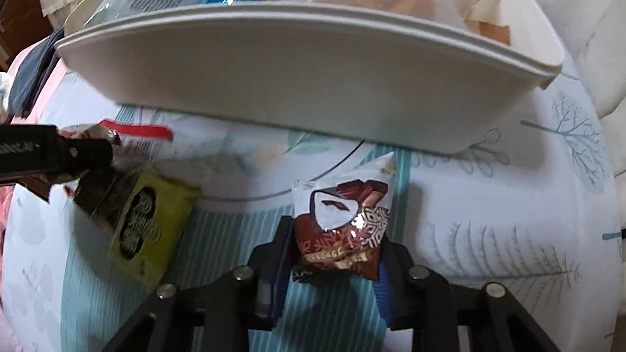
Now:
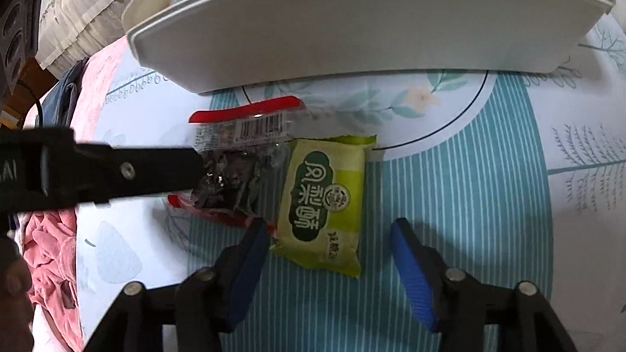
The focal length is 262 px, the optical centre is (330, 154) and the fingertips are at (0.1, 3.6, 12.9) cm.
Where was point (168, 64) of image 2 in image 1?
[86, 74]
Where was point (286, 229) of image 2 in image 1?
[116, 244]
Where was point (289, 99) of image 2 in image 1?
[161, 130]
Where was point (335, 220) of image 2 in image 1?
[147, 250]
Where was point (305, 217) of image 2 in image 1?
[129, 239]
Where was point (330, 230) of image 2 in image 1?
[141, 257]
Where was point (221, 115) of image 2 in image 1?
[116, 129]
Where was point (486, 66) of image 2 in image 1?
[362, 134]
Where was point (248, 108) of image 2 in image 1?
[133, 129]
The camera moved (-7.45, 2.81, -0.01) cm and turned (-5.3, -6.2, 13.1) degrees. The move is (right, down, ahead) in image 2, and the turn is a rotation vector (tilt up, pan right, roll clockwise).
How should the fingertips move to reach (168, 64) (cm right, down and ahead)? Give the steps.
Match in image 1: (86, 74)
Lens distortion: too large to triangulate
Depth by eye ~ 13.7 cm
Right of the camera ~ -10.3 cm
Down from the camera ~ -5.8 cm
From the fingertips = (right, down, depth) - fingertips = (-10.3, -5.8, 13.7) - (0.1, 3.6, 12.9) = (-10.4, -9.4, 0.8) cm
Between the fingers? no
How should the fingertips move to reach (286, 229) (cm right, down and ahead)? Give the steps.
Match in image 1: (116, 244)
Lens distortion: too large to triangulate
Depth by eye ~ 12.2 cm
Right of the camera ~ -2.1 cm
Down from the camera ~ 3.7 cm
From the fingertips = (right, down, depth) - fingertips = (-2.1, 3.7, 12.2) - (0.1, 3.6, 12.9) = (-2.2, 0.1, -0.7) cm
Between the fingers? maybe
